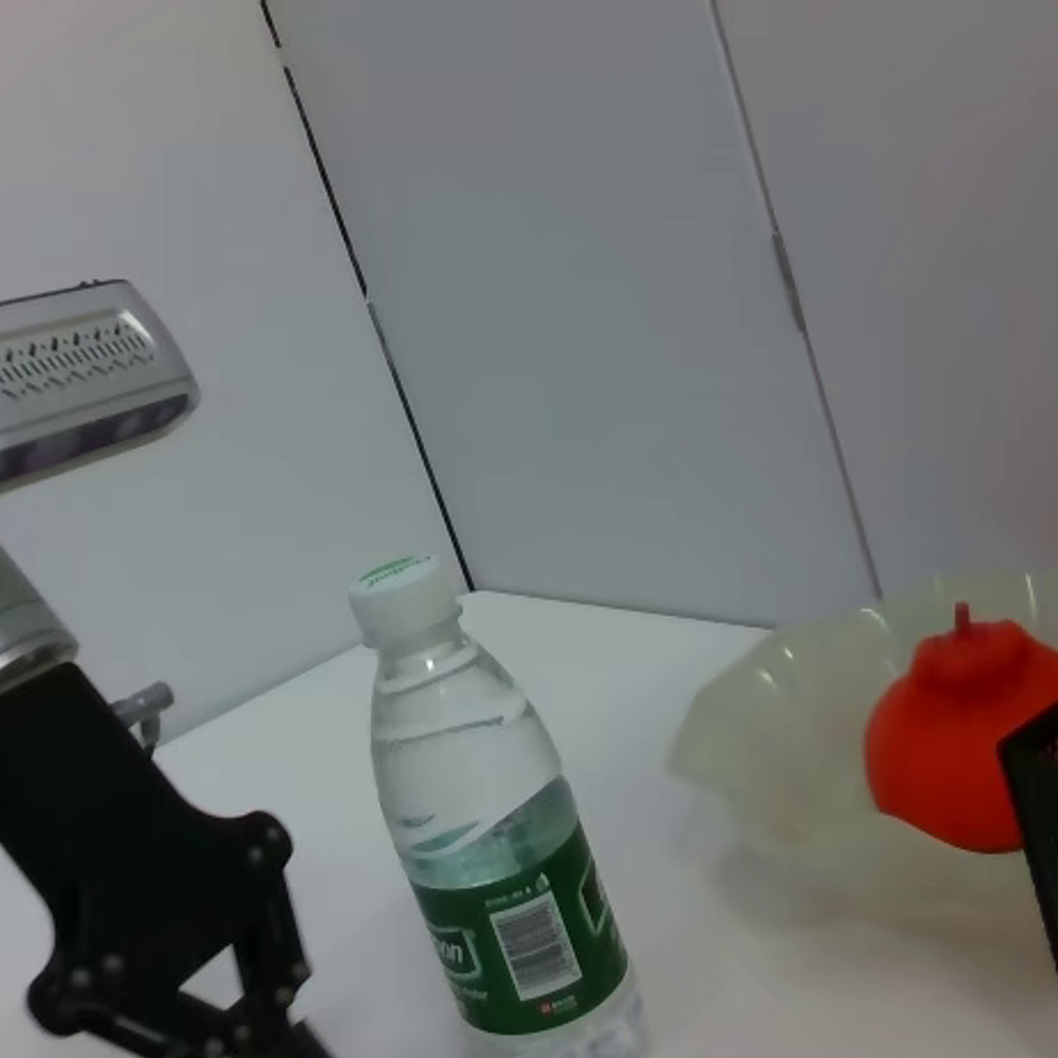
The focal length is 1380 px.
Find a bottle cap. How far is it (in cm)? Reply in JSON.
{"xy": [404, 596], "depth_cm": 42.1}
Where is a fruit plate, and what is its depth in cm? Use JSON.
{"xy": [770, 738], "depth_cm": 56.0}
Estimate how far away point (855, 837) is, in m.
0.44
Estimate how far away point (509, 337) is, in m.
0.86
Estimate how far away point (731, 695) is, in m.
0.57
